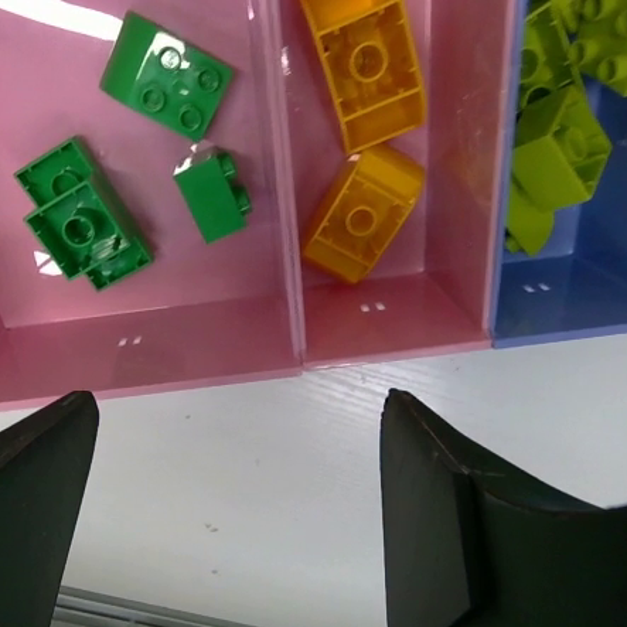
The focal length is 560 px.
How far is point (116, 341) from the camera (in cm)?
25.7
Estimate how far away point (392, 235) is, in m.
0.244
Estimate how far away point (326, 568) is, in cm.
37.6
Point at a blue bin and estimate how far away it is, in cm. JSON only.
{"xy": [610, 269], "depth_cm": 24.7}
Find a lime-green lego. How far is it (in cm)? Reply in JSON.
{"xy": [564, 149], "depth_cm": 20.6}
